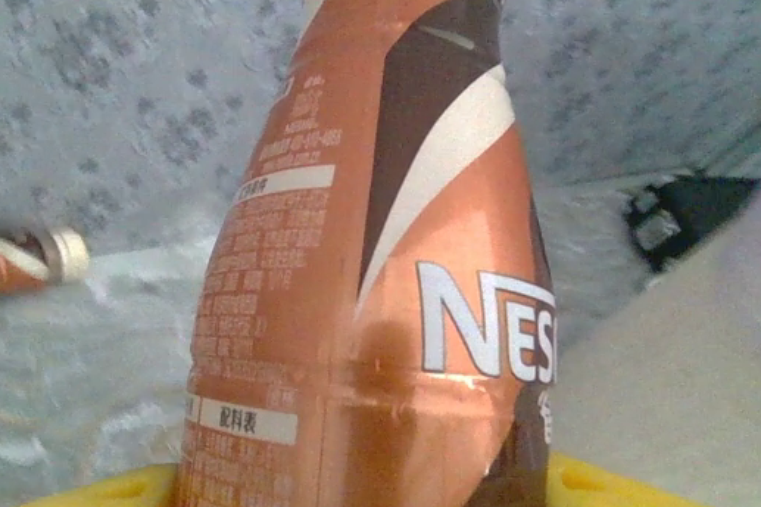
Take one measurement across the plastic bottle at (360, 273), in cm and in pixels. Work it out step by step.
True span: about 4.7 cm
Edge pixels: (208, 266), (549, 283)
Apparent span = sqrt((549 - 208)^2 + (283 - 266)^2) = 341 px
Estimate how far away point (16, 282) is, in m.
0.347
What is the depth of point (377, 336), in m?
0.065
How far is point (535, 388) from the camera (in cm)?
7.1
